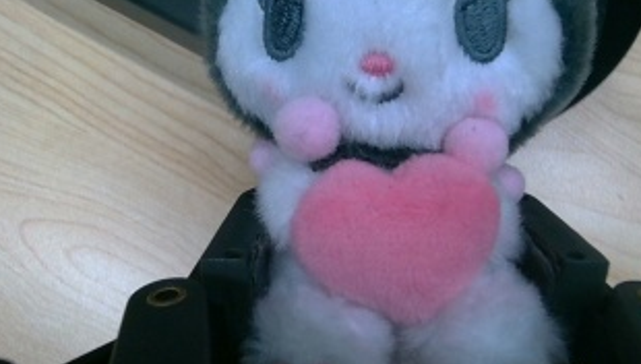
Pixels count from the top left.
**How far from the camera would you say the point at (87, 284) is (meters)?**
The point at (87, 284) sits about 0.18 m away.

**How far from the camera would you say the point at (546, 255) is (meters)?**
The point at (546, 255) sits about 0.07 m away.

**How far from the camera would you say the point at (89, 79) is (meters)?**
The point at (89, 79) sits about 0.19 m away.

